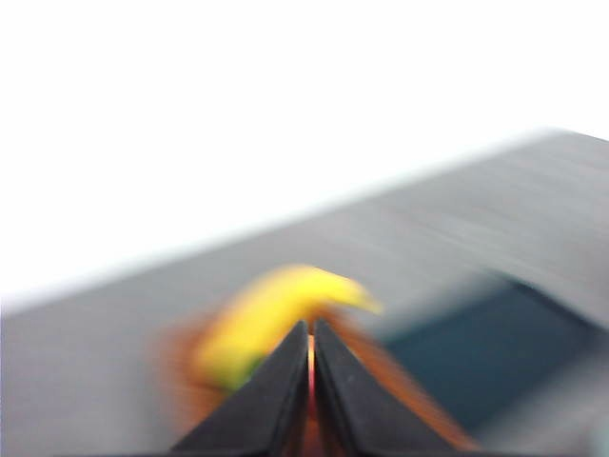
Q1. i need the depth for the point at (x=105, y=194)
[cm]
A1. ~66.6 centimeters

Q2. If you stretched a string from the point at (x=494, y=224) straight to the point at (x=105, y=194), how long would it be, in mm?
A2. ~641 millimeters

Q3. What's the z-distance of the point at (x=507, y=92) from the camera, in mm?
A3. ~1028 millimeters

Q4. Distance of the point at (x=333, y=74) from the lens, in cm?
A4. ~78.8 centimeters

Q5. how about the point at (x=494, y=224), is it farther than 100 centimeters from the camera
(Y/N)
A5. N

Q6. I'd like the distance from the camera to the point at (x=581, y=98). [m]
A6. ~1.091 meters

